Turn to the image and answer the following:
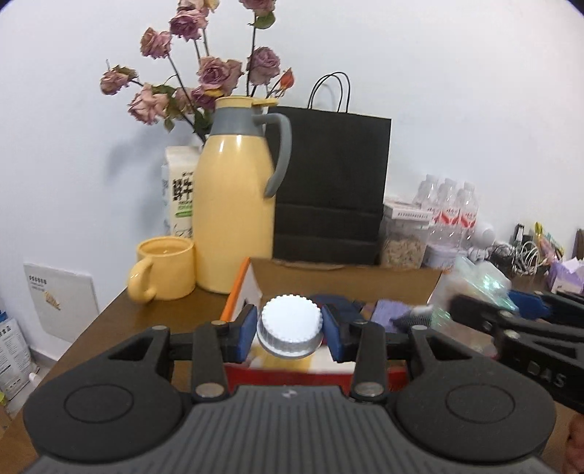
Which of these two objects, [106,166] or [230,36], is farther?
[106,166]

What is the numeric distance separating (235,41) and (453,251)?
0.733 m

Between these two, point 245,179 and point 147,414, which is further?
point 245,179

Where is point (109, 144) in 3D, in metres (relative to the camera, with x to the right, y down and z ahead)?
(-0.499, -0.273, 0.594)

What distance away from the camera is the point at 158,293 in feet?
1.251

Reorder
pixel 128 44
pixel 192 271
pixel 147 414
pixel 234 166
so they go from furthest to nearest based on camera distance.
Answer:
pixel 128 44 > pixel 192 271 > pixel 234 166 > pixel 147 414

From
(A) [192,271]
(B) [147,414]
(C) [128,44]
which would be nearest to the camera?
(B) [147,414]

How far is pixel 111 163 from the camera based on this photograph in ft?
2.002

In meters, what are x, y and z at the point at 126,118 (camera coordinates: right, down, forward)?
(-0.437, -0.335, 0.576)

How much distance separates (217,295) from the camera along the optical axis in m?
0.422

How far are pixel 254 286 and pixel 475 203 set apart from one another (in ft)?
2.035

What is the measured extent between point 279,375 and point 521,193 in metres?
0.926

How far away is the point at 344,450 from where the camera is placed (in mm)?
40

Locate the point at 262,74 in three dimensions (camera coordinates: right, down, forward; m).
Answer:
(-0.048, -0.291, 0.401)

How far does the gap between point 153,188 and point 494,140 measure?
0.972 meters

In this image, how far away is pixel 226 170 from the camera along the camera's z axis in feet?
1.241

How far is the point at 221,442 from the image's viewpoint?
1.63 inches

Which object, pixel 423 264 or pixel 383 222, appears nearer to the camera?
pixel 383 222

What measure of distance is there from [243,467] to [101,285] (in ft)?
3.009

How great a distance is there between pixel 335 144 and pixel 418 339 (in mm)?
485

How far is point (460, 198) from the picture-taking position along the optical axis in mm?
627

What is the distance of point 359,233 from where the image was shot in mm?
554

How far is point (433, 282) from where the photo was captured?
1.364 feet
